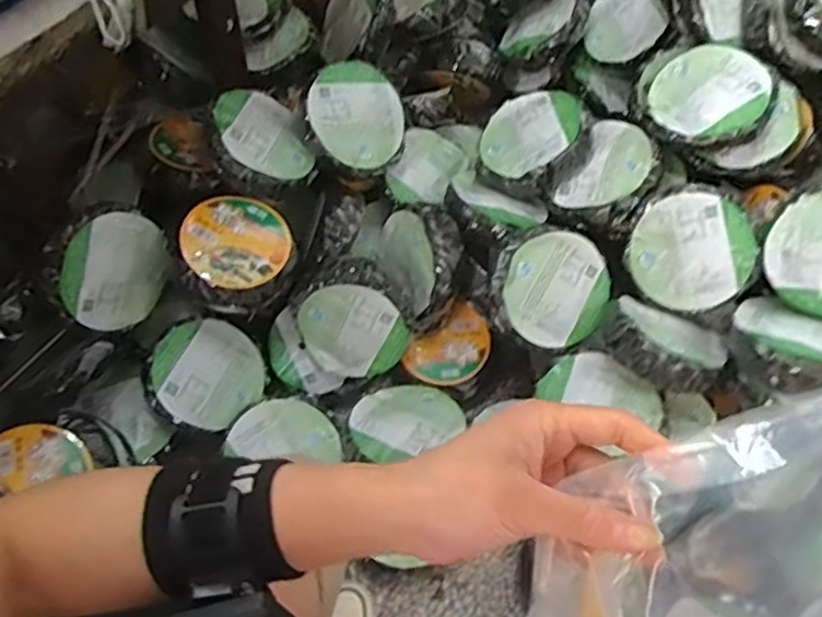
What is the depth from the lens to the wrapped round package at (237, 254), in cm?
93.8
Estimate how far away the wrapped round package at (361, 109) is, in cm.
102.7
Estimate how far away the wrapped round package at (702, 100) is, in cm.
96.9
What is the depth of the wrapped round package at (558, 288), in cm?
95.3
